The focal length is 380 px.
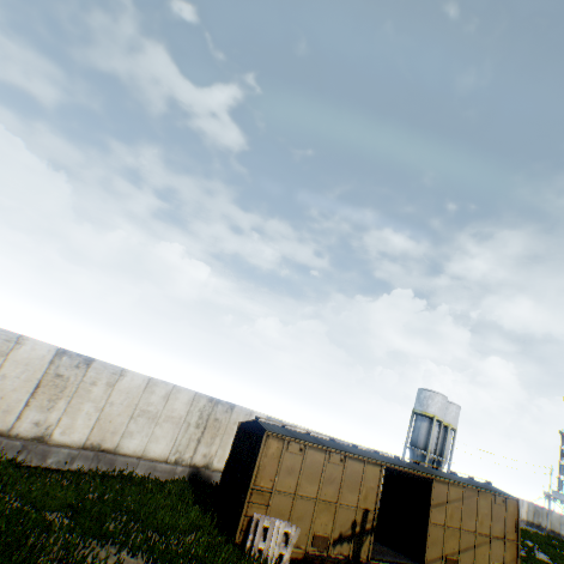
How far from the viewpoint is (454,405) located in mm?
55596

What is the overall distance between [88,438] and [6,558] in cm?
705

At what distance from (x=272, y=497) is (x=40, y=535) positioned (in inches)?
259

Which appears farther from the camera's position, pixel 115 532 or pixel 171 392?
pixel 171 392

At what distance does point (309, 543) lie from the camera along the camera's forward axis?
13655mm

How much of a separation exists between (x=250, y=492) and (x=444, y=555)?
862 cm

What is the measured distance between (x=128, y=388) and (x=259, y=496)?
6577 millimetres

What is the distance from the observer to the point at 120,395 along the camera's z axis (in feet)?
52.4

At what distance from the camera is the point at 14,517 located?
32.2 feet

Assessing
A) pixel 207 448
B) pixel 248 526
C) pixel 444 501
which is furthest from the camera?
pixel 207 448

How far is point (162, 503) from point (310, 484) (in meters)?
5.14

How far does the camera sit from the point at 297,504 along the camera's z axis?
13.8 m

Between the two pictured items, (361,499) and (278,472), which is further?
(361,499)

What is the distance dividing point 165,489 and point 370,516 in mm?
7610

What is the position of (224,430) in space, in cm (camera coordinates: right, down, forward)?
(-260, 708, 1950)

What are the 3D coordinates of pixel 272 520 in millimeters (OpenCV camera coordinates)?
(-189, 7553, 13011)

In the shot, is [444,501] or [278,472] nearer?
[278,472]

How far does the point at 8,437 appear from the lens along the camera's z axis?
13.7 meters

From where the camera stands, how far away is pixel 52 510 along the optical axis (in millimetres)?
11690

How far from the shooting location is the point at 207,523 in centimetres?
1352

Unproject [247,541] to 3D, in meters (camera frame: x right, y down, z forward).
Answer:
(-0.95, 7.94, 12.69)

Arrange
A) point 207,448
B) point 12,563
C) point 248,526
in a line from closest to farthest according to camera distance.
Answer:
point 12,563
point 248,526
point 207,448

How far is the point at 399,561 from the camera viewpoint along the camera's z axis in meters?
14.8
